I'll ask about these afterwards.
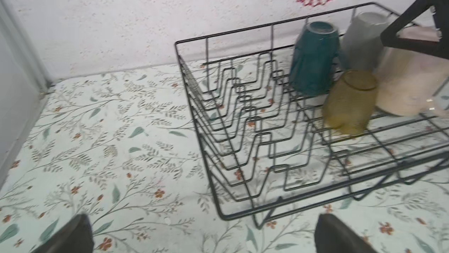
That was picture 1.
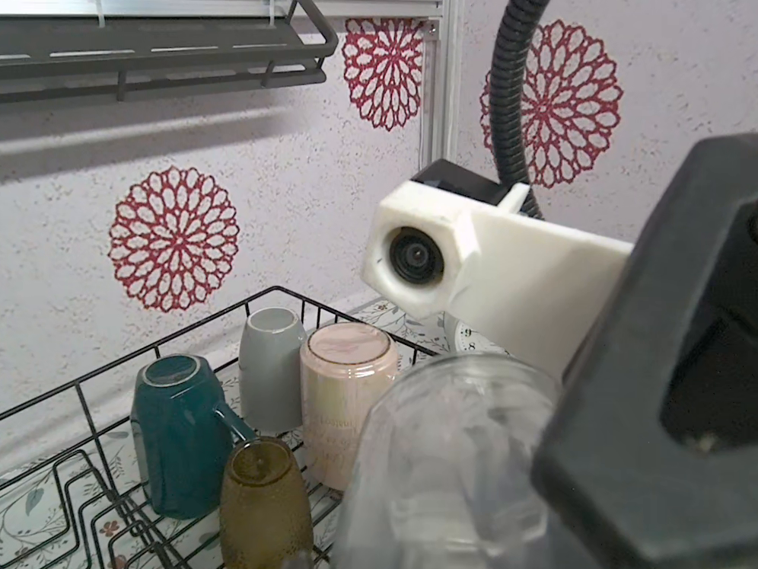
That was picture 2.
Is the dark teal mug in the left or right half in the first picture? Right
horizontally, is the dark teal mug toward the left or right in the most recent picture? Left
